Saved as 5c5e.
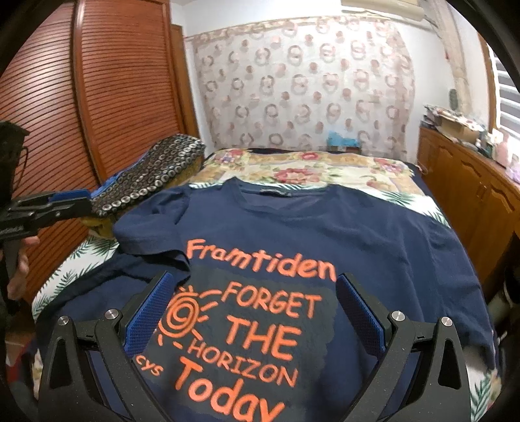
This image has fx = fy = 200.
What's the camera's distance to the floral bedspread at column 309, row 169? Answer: 1.15 metres
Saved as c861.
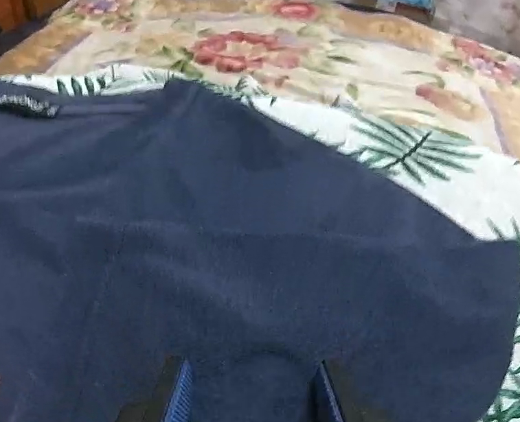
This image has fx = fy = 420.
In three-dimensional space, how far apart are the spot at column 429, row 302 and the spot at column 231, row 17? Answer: 1.12 metres
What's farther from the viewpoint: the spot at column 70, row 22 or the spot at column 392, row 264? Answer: the spot at column 70, row 22
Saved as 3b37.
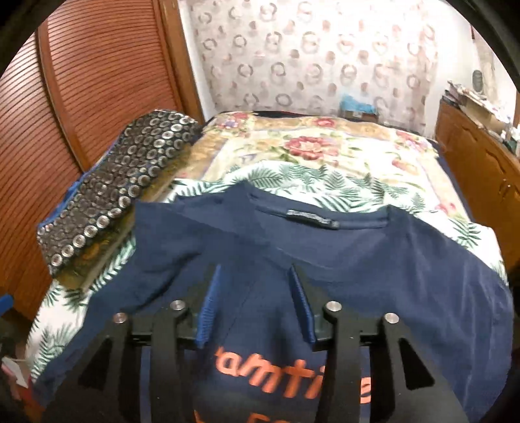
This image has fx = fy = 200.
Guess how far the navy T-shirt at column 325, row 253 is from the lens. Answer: 0.18 metres
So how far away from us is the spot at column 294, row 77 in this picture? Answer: 1.47 metres
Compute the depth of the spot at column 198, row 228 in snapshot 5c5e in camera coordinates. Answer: 0.30 metres
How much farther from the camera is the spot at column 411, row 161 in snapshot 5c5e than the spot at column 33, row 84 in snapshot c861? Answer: 1.33 metres
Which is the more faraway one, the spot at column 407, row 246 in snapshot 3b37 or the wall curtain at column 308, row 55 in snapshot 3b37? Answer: the wall curtain at column 308, row 55 in snapshot 3b37
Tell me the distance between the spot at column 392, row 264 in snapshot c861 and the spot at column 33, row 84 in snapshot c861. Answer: 0.27 metres
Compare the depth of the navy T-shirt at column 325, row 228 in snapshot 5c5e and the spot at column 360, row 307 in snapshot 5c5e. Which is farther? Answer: the navy T-shirt at column 325, row 228 in snapshot 5c5e
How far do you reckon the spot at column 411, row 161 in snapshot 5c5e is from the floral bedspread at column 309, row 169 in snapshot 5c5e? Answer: 1.44 metres
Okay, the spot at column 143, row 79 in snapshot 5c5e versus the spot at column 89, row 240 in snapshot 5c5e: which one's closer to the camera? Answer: the spot at column 89, row 240 in snapshot 5c5e
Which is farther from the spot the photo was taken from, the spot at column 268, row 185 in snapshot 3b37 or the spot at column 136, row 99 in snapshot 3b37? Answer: the spot at column 136, row 99 in snapshot 3b37
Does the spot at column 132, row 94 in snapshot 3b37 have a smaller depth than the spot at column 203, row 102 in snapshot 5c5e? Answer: yes
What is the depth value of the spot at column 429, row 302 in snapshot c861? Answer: 0.14 metres
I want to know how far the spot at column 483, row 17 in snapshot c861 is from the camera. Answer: 1.53 metres
